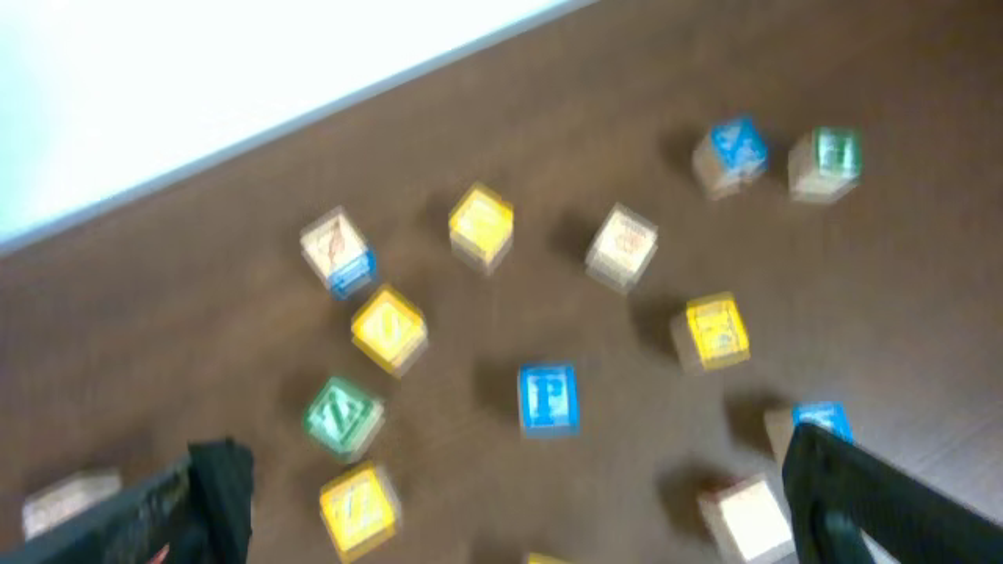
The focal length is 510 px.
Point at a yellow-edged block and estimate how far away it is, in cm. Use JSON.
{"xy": [361, 509], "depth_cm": 26.9}
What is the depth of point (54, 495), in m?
0.270
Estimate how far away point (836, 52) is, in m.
0.412
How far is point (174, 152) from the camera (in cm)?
34.1
